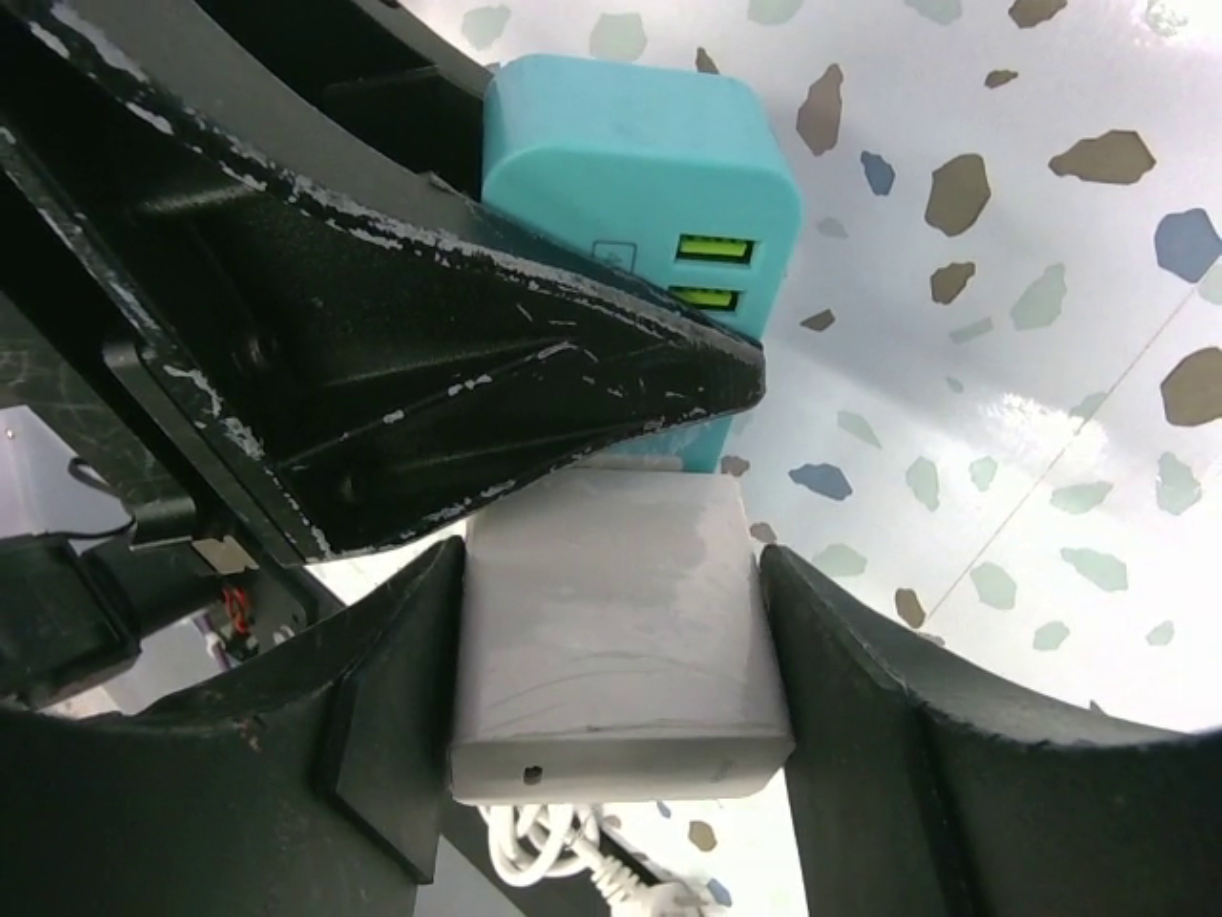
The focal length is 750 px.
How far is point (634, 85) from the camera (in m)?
0.118
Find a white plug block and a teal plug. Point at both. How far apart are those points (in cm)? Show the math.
White plug block: pixel (621, 682), depth ≈ 11.6 cm
Teal plug: pixel (652, 170), depth ≈ 10.5 cm
Difference in the image plane ≈ 7.5 cm
Depth difference = 11.6 − 10.5 = 1.1 cm
Distance = √(difference in the image plane² + depth difference²) = √(7.5² + 1.1²) = 7.6 cm
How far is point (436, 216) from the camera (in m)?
0.096
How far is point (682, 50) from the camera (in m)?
0.206
